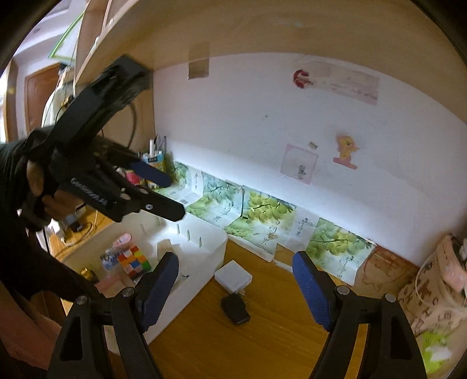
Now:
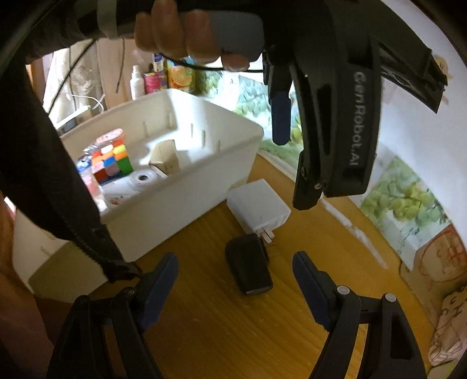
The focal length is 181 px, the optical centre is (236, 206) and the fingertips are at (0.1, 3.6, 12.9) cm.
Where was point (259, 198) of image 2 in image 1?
[233, 272]
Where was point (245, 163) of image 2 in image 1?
[221, 253]
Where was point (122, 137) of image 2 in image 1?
[132, 241]
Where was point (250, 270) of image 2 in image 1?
[236, 311]
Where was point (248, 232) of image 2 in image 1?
[230, 292]
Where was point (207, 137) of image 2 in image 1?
[191, 234]
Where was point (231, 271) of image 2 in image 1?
[226, 314]
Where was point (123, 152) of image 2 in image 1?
[142, 256]
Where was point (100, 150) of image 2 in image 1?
[123, 254]
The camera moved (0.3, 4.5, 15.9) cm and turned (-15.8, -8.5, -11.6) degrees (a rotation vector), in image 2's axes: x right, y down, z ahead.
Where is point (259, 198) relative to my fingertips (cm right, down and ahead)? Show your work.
Match in image 1: (233, 272)
Lens distortion: too large to triangulate
Estimated depth ≈ 20.1 cm
Right of the camera = (x - centre x) * depth / focal length = (259 - 236) * 20.1 / 181 = 2.6 cm
Down from the camera = (y - centre y) * depth / focal length = (198 - 206) * 20.1 / 181 = -0.9 cm
Offset = (right, down, depth) - fingertips = (2.6, -0.9, 20.1) - (0.1, 3.6, 12.9) = (2.5, -4.5, 7.2) cm
Is that point where the fingertips would close? no
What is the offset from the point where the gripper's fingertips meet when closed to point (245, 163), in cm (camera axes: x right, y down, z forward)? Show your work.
Match in image 1: (221, 253)
Lens distortion: too large to triangulate
Estimated depth ≈ 20.3 cm
Right of the camera = (x - centre x) * depth / focal length = (245 - 236) * 20.3 / 181 = 1.0 cm
Down from the camera = (y - centre y) * depth / focal length = (163 - 206) * 20.3 / 181 = -4.8 cm
Offset = (right, down, depth) - fingertips = (1.0, -4.8, 20.3) - (0.1, 3.6, 12.9) = (0.9, -8.4, 7.4) cm
Is that point where the fingertips would close? no
